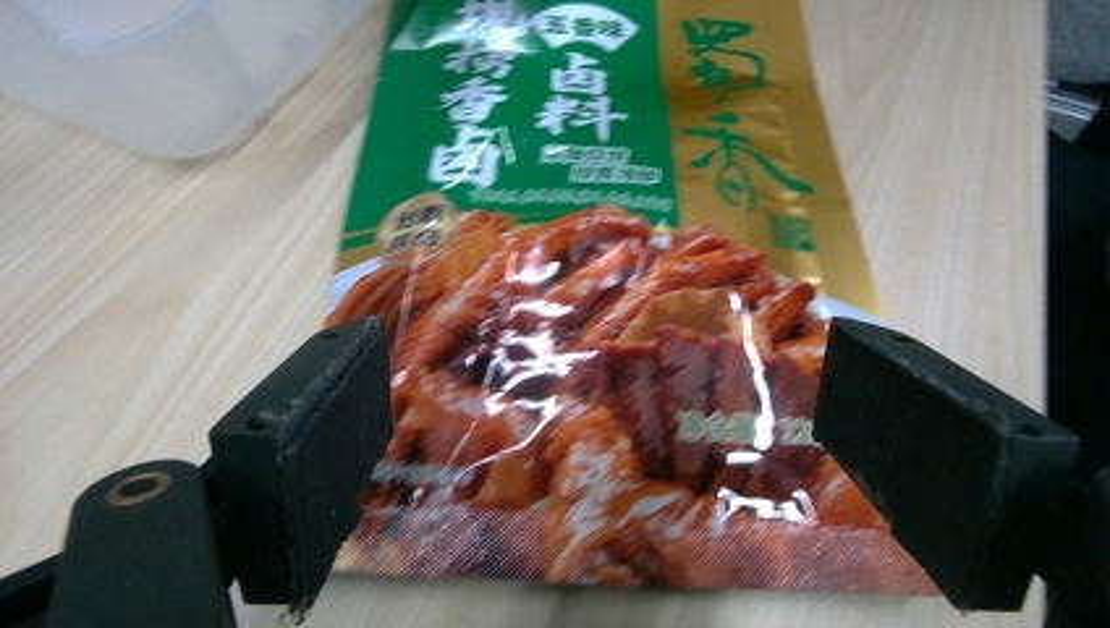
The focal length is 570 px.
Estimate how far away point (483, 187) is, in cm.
17.3
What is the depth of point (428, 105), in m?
0.191
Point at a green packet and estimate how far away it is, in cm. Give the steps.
Position in the image: (603, 260)
Edge pixels: (336, 296), (875, 296)
Apparent size = 875 − 336 = 539 px
Actual size ≈ 15.6 cm
Depth = focal length × actual size / apparent size = 570 × 15.6 / 539 = 16.5 cm
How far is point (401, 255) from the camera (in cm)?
16.4
